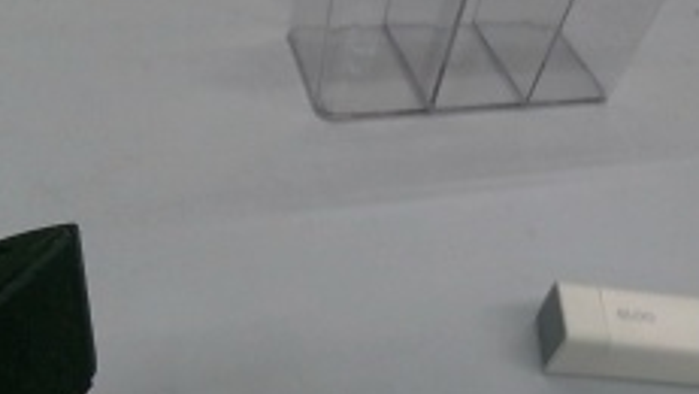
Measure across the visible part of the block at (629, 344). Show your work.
Real span ≈ 2.4 cm
Edge pixels: (626, 380), (634, 293)
Span in pixels = √((634 − 626)² + (380 − 293)²) = 87 px
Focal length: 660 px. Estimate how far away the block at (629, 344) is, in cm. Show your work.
Depth = focal length × real span / span in pixels = 660 × 2.4 / 87 = 18.2 cm
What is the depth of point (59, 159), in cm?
20.9
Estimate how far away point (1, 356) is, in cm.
6.9
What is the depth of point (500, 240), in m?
0.215
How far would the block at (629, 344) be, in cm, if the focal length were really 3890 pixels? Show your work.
Depth = focal length × real span / span in pixels = 3890 × 2.4 / 87 = 107.3 cm
